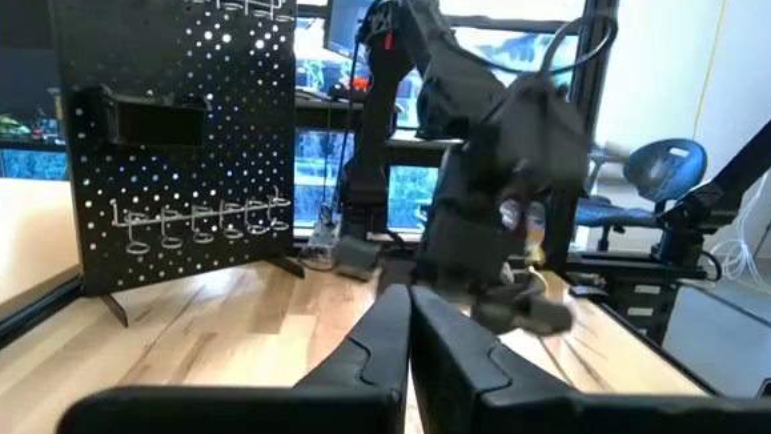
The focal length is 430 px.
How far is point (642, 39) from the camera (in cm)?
281.6
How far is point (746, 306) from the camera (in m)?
2.659
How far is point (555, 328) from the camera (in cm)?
30.2
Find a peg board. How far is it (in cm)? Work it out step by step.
Pixel: (149, 44)
Edge pixels: (68, 140), (293, 140)
Apparent size = 293 - 68 = 225 px
Actual size ≈ 28.2 cm
Distance from the camera = focal length · actual size / apparent size = 430 · 28.2 / 225 = 53.9 cm
